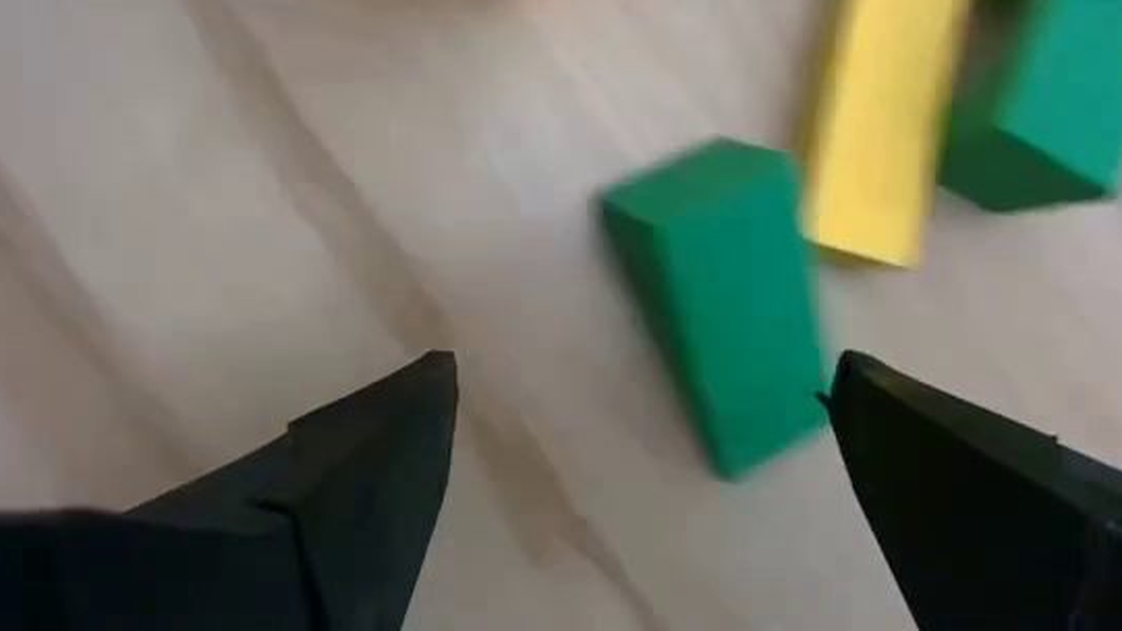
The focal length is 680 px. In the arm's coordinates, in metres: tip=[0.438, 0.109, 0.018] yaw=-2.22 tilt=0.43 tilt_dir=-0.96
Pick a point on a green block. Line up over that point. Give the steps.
Green block: pixel (699, 214)
Where the gripper would land: (629, 359)
Error right in the picture ≈ 0.007 m
Error up in the picture ≈ 0.025 m
Picture right, in the arm's axes = (cos(yaw), sin(yaw)) = (cos(-2.22), sin(-2.22)) = (-0.605, -0.797)
Picture up, in the arm's axes = (-sin(yaw), cos(yaw)) = (0.797, -0.605)
Move = error right × picture right + error up × picture up = 0.007 × (-0.605, -0.797) + 0.025 × (0.797, -0.605) = (0.016, -0.021) m
New position = tip + move = (0.438, 0.109) + (0.016, -0.021) = (0.454, 0.088) m
Distance to move = √(0.016² + (-0.021)²) = 0.026 m
Lined up to begin with (within 0.02 m)? 0.026 ≥ 0.02, so no
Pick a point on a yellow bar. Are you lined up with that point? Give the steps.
Yellow bar: pixel (880, 115)
Where the gripper would land: (629, 359)
Error right in the picture ≈ 0.049 m
Error up in the picture ≈ 0.048 m
Picture right, in the arm's axes = (cos(yaw), sin(yaw)) = (cos(-2.22), sin(-2.22)) = (-0.605, -0.797)
Picture up, in the arm's axes = (-sin(yaw), cos(yaw)) = (0.797, -0.605)
Move = error right × picture right + error up × picture up = 0.049 × (-0.605, -0.797) + 0.048 × (0.797, -0.605) = (0.009, -0.068) m
New position = tip + move = (0.438, 0.109) + (0.009, -0.068) = (0.447, 0.041) m
Distance to move = √(0.009² + (-0.068)²) = 0.069 m
Lined up (within 0.02 m)? 0.069 ≥ 0.02, so no
